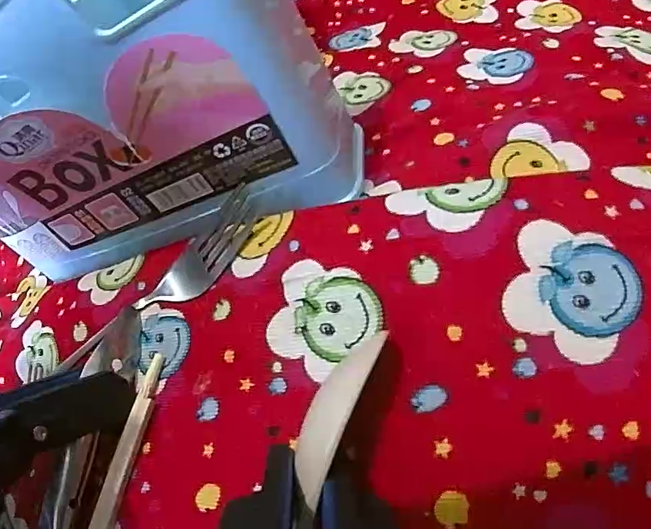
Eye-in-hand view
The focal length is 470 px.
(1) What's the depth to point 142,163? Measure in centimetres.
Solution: 16.4
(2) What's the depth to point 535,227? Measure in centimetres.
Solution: 12.4
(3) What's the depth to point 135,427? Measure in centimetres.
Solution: 14.6
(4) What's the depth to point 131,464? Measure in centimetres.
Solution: 13.9
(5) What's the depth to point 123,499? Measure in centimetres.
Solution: 13.3
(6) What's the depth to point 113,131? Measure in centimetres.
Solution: 15.1
